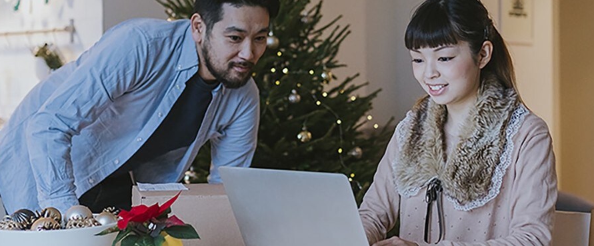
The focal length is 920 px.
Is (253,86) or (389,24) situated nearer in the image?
(253,86)

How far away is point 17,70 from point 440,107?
2.28m

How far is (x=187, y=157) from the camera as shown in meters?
2.38

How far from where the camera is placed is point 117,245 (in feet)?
5.05

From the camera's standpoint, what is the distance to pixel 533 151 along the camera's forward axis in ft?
5.75

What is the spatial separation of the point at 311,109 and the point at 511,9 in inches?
64.7

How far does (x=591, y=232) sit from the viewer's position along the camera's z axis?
5.74ft

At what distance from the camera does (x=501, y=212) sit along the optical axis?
5.98 feet

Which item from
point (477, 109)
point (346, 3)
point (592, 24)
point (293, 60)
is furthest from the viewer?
point (592, 24)

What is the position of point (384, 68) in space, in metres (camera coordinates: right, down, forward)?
(0.43, -0.27, 4.49)

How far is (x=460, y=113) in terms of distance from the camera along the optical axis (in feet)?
6.18

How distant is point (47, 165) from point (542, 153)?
1048mm

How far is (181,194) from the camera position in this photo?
1655mm

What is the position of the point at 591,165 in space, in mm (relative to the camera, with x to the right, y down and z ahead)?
(1936, 280, 6000)

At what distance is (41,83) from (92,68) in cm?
40

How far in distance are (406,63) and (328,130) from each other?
1280 millimetres

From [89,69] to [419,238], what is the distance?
854mm

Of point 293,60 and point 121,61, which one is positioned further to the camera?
point 293,60

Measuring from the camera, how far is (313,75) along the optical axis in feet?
10.6

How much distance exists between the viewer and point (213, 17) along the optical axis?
86.5 inches

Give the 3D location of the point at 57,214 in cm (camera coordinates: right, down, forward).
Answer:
(-39, 15, 148)

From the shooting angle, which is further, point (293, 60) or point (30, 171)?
point (293, 60)

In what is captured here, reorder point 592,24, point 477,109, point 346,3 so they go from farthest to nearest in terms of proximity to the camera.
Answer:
point 592,24 → point 346,3 → point 477,109
